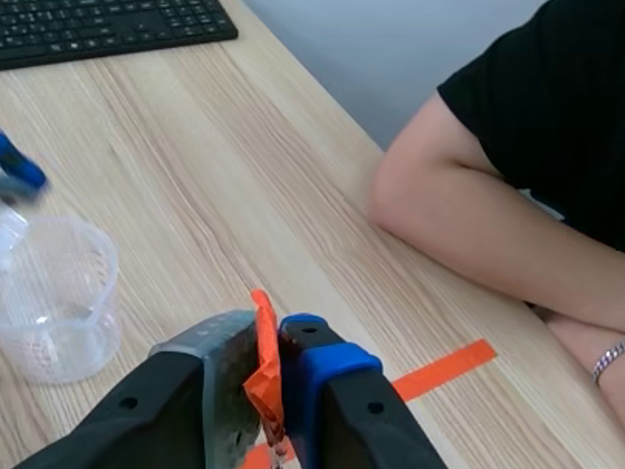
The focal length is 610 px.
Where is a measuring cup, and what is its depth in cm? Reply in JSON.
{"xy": [37, 277], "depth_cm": 43.0}
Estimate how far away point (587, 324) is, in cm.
50.7
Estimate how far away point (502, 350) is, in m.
0.51
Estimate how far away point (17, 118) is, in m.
0.59
